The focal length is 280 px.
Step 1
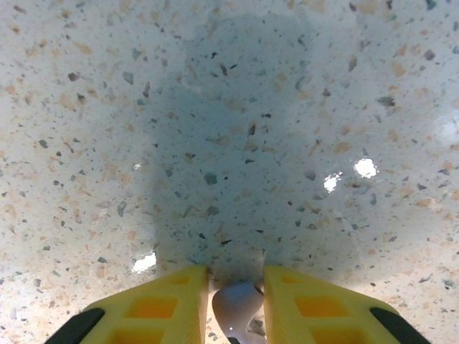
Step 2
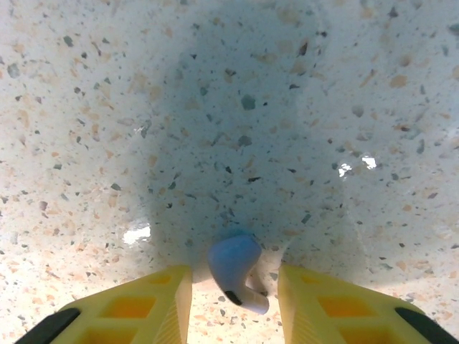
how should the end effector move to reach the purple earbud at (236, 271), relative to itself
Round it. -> right: 0.00 m, up: 0.01 m, back: 0.01 m
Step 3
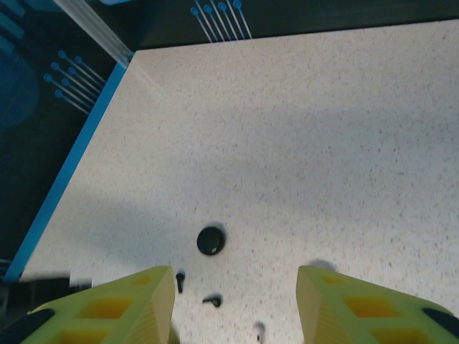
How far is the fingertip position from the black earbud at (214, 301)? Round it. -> 0.37 m
